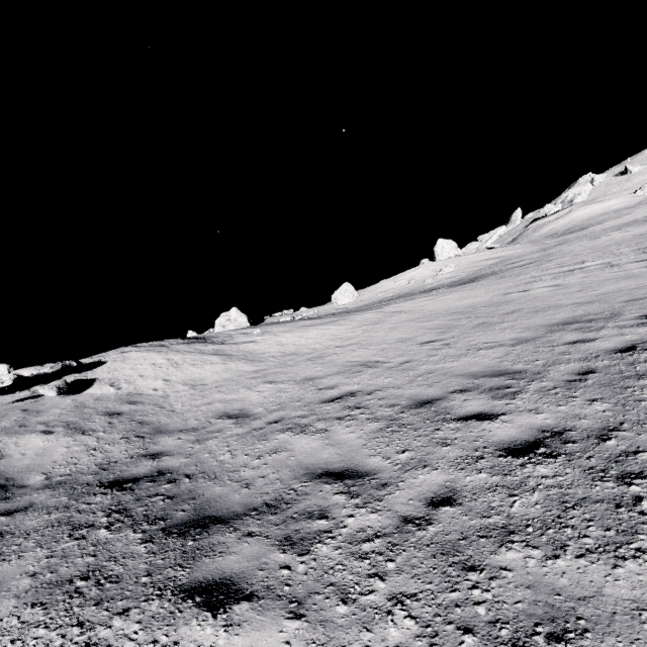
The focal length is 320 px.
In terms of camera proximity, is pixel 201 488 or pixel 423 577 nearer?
pixel 423 577

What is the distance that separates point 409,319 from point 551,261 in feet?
50.7

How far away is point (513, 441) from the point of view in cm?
420

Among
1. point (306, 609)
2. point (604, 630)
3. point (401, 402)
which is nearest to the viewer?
point (604, 630)

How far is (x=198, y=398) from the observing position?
31.3 feet

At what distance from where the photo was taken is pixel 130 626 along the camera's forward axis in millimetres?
2596

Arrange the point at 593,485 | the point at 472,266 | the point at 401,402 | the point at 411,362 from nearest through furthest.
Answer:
1. the point at 593,485
2. the point at 401,402
3. the point at 411,362
4. the point at 472,266

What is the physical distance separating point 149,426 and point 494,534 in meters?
7.57

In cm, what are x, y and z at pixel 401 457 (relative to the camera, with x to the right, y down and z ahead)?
(107, 184, 444)

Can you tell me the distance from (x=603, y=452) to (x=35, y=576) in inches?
242

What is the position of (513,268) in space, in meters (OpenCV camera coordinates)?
(15.34, -4.46, 26.17)

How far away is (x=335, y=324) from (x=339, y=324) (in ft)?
1.05

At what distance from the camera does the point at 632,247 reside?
19.9m

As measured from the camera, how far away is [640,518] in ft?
8.71

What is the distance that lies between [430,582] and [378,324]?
1395cm

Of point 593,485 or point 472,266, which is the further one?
point 472,266

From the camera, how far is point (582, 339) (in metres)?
7.37

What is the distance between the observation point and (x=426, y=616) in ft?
7.69

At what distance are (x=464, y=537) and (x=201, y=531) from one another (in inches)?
111

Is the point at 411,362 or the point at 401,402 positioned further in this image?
the point at 411,362

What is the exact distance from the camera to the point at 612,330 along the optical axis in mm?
7477

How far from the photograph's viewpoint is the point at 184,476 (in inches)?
205

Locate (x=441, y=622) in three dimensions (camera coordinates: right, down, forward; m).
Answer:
(0.83, 2.10, 2.28)
